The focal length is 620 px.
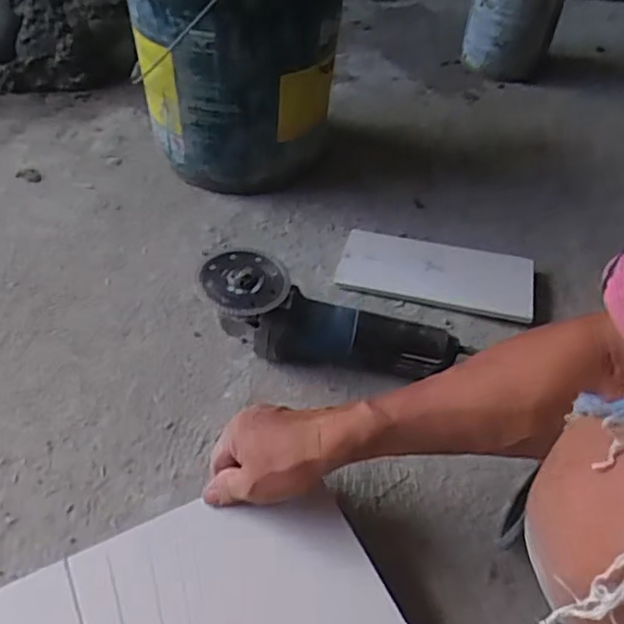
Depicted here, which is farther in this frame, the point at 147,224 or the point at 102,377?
the point at 147,224

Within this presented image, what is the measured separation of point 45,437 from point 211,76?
0.452 metres

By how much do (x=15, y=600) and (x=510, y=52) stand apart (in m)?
1.092

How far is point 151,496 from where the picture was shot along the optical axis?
22.83 inches

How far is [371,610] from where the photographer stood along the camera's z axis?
49.1 centimetres

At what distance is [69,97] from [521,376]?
90.0cm

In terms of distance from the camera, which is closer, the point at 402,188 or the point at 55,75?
the point at 402,188

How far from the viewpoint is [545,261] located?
0.811 m

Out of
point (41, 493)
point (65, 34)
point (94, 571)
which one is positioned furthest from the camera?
point (65, 34)

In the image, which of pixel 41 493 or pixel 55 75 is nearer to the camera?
pixel 41 493

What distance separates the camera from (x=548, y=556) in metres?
0.266

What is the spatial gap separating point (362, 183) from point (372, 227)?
0.112m

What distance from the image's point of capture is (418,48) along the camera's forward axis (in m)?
1.234

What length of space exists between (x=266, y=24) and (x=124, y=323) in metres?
0.379

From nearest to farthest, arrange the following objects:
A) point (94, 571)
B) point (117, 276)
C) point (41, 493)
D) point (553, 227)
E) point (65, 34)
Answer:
1. point (94, 571)
2. point (41, 493)
3. point (117, 276)
4. point (553, 227)
5. point (65, 34)

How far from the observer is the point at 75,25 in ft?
3.445

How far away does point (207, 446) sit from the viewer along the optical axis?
615 millimetres

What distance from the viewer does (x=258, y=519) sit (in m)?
0.527

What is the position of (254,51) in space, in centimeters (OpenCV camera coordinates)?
(-6.8, -30.9, 72.1)

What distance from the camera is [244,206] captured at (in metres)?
0.853

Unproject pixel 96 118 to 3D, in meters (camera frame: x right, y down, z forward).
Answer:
(-0.343, -0.308, 0.967)

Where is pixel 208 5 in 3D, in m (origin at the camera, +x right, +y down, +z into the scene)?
(-0.114, -0.337, 0.665)

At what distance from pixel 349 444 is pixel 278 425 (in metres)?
0.064
